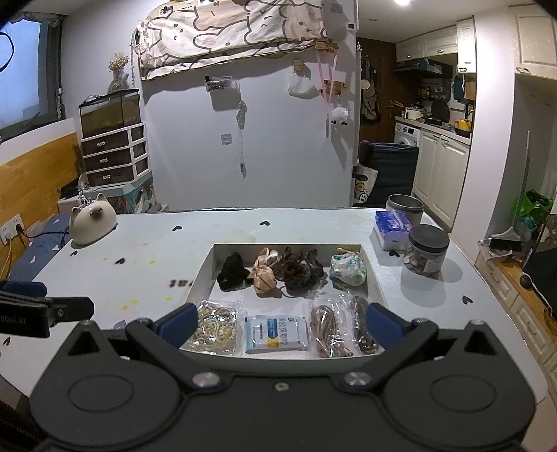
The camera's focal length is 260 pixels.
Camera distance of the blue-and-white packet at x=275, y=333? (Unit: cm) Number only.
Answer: 38
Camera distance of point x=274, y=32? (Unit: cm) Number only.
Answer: 92
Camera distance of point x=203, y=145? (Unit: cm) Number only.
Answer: 127
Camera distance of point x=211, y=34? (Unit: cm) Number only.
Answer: 92
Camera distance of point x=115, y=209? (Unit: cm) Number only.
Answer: 110
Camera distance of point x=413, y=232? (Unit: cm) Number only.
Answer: 52
